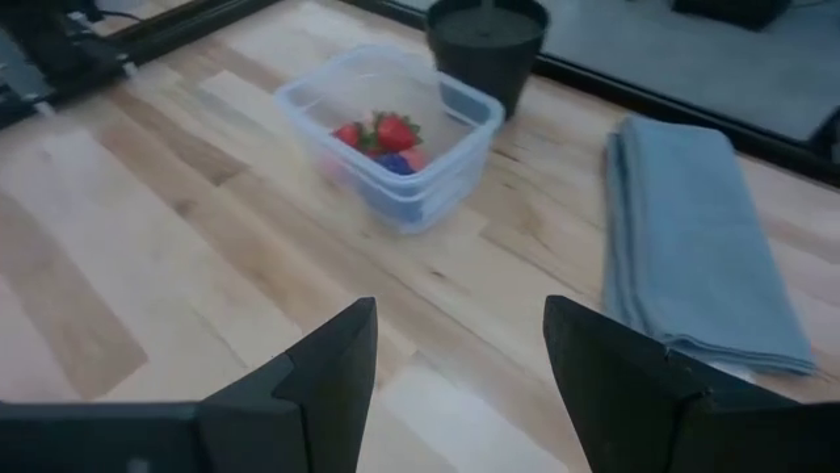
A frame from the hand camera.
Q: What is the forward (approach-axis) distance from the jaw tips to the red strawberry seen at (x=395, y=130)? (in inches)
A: 11.8 in
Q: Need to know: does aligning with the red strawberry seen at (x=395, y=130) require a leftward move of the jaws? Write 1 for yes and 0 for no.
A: 1
